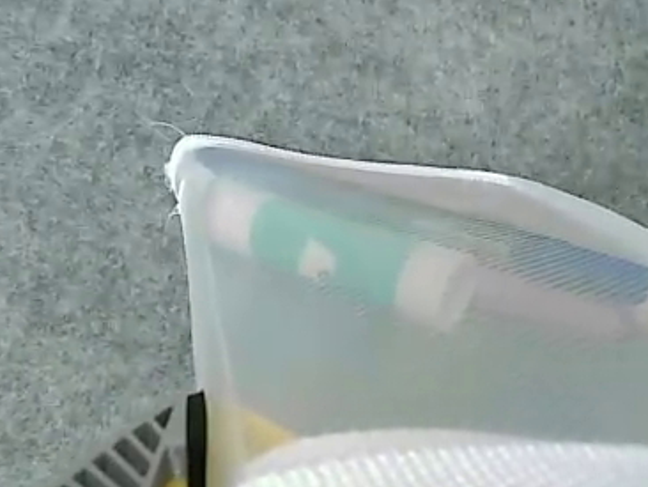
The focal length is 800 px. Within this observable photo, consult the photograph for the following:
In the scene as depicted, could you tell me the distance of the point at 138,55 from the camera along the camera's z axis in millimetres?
282

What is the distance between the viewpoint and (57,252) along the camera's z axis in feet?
0.893

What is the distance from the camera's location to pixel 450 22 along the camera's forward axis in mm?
310

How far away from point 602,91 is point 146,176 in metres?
0.177

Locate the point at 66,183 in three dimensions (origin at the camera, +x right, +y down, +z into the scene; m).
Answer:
(-0.089, -0.021, 0.274)

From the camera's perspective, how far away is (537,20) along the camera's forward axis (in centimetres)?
31.9

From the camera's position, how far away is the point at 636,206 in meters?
0.327

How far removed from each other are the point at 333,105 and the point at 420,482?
0.213m

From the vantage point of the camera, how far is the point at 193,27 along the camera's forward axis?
0.940 feet

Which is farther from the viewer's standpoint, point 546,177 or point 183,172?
point 546,177

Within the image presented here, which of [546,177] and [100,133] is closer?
[100,133]

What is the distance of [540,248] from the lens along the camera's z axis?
0.302 metres

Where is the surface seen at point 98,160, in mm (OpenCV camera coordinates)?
(-79, -29, 277)

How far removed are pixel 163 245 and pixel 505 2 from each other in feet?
0.513

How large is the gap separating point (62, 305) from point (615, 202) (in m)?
0.211

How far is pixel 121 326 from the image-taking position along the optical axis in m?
0.276
